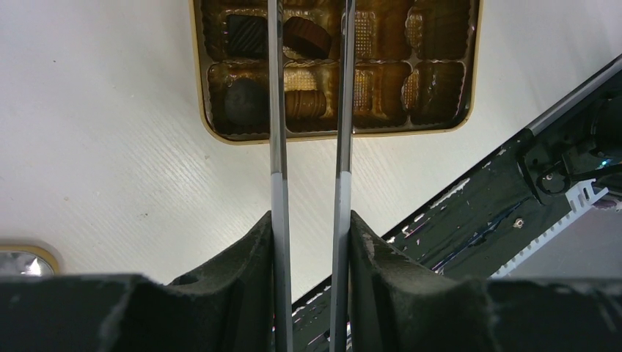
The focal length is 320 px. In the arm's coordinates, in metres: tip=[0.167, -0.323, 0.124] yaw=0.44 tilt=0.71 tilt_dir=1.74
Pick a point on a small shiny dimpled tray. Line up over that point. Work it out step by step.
Small shiny dimpled tray: at (396, 22)
Where the gripper would land: (282, 172)
Offset right in the image ≈ 0.087 m
Offset up in the image ≈ 0.115 m
Image right, in the arm's axes = (cos(yaw), sin(yaw)) = (cos(0.44), sin(0.44)) = (0.905, 0.426)
Image up, in the arm's axes = (-sin(yaw), cos(yaw)) = (-0.426, 0.905)
Move = offset right * image right + offset up * image up = 0.087 * (0.905, 0.426) + 0.115 * (-0.426, 0.905) = (0.030, 0.141) m
Target = tip + move = (0.167, -0.323) + (0.030, 0.141) = (0.197, -0.182) m
Distance to move = sqrt(0.030^2 + 0.141^2) = 0.144 m
Already lined up (within 0.02 m)? 0.144 >= 0.02, so no
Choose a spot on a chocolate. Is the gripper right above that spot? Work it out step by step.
Chocolate: at (305, 36)
Where the gripper would land: (282, 172)
Offset right in the image ≈ 0.012 m
Offset up in the image ≈ 0.096 m
Image right, in the arm's axes = (cos(yaw), sin(yaw)) = (cos(0.44), sin(0.44)) = (0.905, 0.426)
Image up, in the arm's axes = (-sin(yaw), cos(yaw)) = (-0.426, 0.905)
Move = offset right * image right + offset up * image up = 0.012 * (0.905, 0.426) + 0.096 * (-0.426, 0.905) = (-0.030, 0.092) m
Target = tip + move = (0.167, -0.323) + (-0.030, 0.092) = (0.137, -0.231) m
Distance to move = sqrt((-0.030)^2 + 0.092^2) = 0.097 m
Lined up (within 0.02 m)? 0.097 >= 0.02, so no
